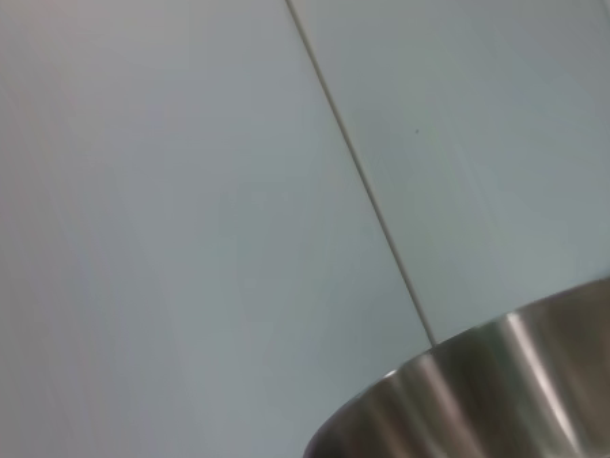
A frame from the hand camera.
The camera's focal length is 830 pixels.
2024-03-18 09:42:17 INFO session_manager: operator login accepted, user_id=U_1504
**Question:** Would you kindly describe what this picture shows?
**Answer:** A smooth, pale bluish-grey surface with a thin seam running diagonally across it fills most of the view, with a curved, shiny metallic object in the lower right corner.

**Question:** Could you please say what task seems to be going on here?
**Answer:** No clear task can be made out from this view.

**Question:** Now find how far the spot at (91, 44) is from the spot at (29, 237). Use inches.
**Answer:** 5.7 inches

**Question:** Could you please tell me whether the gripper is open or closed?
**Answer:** Can't tell; no fingers are clearly visible

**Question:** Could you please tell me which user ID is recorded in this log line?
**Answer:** U_1504

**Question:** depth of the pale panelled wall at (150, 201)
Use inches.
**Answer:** 23.9 inches

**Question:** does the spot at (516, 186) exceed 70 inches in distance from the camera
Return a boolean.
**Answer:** false

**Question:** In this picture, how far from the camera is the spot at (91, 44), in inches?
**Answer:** 23.6 inches

